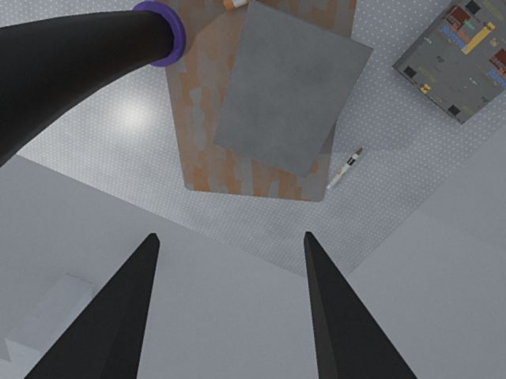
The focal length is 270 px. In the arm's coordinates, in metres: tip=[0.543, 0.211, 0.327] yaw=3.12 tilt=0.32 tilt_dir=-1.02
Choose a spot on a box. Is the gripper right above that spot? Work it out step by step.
Box: at (286, 88)
Going straight down, the gripper lands at: (281, 90)
Offset right in the picture ≈ 0.006 m
Offset up in the picture ≈ 0.002 m
Picture right, in the arm's axes = (cos(yaw), sin(yaw)) = (cos(3.12), sin(3.12)) = (-1.000, 0.022)
Picture up, in the arm's axes = (-sin(yaw), cos(yaw)) = (-0.022, -1.000)
Move = offset right × picture right + offset up × picture up = 0.006 × (-1.000, 0.022) + 0.002 × (-0.022, -1.000) = (-0.006, -0.002) m
Target = tip + move = (0.543, 0.211) + (-0.006, -0.002) = (0.537, 0.209) m
Distance to move = √((-0.006)² + (-0.002)²) = 0.006 m
Lined up (within 0.02 m)? 0.006 < 0.02, so yes
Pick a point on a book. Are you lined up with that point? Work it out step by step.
Book: at (460, 58)
Going straight down, the gripper lands at: (281, 90)
Offset right in the picture ≈ 0.231 m
Offset up in the picture ≈ 0.036 m
Picture right, in the arm's axes = (cos(yaw), sin(yaw)) = (cos(3.12), sin(3.12)) = (-1.000, 0.022)
Picture up, in the arm's axes = (-sin(yaw), cos(yaw)) = (-0.022, -1.000)
Move = offset right × picture right + offset up × picture up = 0.231 × (-1.000, 0.022) + 0.036 × (-0.022, -1.000) = (-0.232, -0.031) m
Target = tip + move = (0.543, 0.211) + (-0.232, -0.031) = (0.311, 0.180) m
Distance to move = √((-0.232)² + (-0.031)²) = 0.234 m
Lined up (within 0.02 m)? 0.234 ≥ 0.02, so no
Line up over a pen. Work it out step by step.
Pen: at (345, 168)
Going straight down, the gripper lands at: (281, 90)
Offset right in the picture ≈ 0.117 m
Offset up in the picture ≈ -0.153 m
Picture right, in the arm's axes = (cos(yaw), sin(yaw)) = (cos(3.12), sin(3.12)) = (-1.000, 0.022)
Picture up, in the arm's axes = (-sin(yaw), cos(yaw)) = (-0.022, -1.000)
Move = offset right × picture right + offset up × picture up = 0.117 × (-1.000, 0.022) + (-0.153) × (-0.022, -1.000) = (-0.114, 0.156) m
Target = tip + move = (0.543, 0.211) + (-0.114, 0.156) = (0.429, 0.367) m
Distance to move = √((-0.114)² + 0.156²) = 0.193 m
Already lined up (within 0.02 m)? 0.193 ≥ 0.02, so no
